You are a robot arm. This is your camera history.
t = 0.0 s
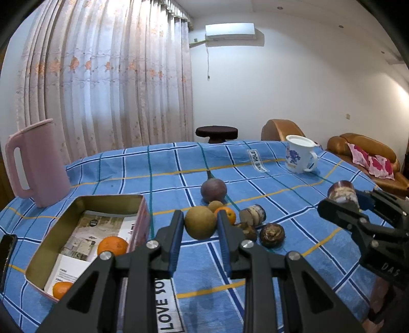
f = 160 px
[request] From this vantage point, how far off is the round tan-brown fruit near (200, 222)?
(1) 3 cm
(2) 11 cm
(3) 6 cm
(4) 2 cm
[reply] 2
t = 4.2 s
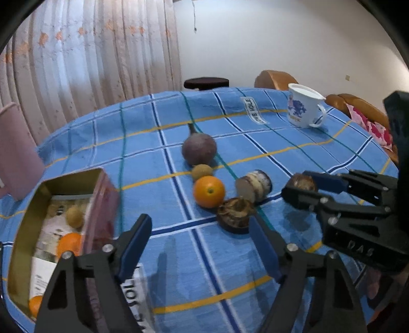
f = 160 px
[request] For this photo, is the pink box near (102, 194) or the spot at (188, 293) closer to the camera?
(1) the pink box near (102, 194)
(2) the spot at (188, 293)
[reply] 2
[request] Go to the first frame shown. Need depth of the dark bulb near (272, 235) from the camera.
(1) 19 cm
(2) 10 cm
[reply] 1
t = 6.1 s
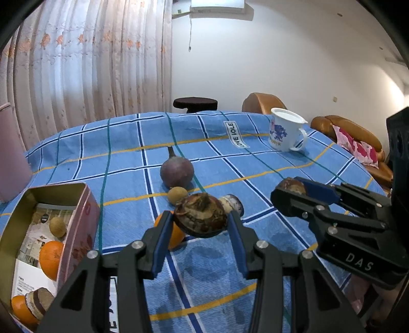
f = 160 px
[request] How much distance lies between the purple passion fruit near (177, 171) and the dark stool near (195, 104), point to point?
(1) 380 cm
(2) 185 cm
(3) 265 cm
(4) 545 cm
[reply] 2
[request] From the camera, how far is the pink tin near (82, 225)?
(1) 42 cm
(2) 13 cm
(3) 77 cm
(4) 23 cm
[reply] 2
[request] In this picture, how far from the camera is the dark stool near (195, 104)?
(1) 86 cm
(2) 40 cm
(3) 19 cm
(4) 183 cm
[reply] 4
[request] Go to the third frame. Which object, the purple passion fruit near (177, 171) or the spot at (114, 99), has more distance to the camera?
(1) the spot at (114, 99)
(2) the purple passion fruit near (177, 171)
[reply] 1
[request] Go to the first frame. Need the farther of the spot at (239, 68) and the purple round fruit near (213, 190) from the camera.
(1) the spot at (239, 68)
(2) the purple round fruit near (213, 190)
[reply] 1
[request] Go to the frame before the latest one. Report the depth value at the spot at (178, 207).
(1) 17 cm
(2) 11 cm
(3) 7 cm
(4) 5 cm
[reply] 1
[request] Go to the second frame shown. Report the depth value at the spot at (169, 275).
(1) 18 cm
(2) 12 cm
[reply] 2
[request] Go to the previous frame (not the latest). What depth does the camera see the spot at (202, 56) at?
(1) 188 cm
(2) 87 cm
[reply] 1
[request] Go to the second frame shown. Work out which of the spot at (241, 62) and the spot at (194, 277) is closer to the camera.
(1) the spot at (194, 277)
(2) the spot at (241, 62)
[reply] 1
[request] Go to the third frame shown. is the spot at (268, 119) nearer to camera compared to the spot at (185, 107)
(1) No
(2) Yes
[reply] 2
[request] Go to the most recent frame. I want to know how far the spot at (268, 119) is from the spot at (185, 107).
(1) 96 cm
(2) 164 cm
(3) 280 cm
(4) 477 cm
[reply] 2
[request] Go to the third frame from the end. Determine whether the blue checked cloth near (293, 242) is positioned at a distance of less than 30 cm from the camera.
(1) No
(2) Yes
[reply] 2
